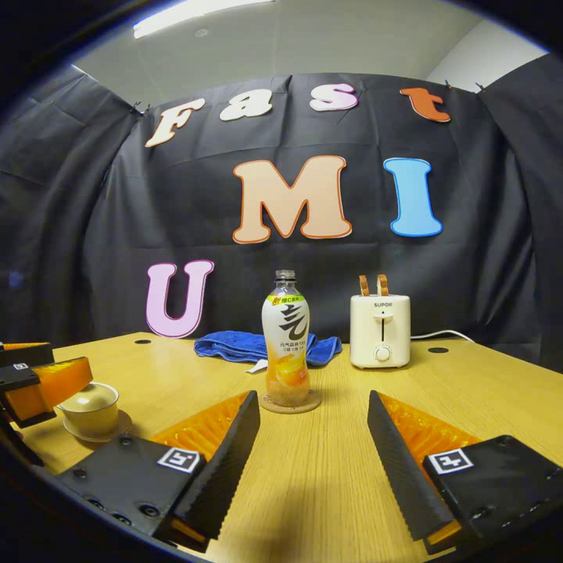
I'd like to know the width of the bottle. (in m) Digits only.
0.055
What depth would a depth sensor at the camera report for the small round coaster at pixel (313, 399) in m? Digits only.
0.356
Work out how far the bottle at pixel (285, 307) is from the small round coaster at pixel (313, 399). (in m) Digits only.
0.181
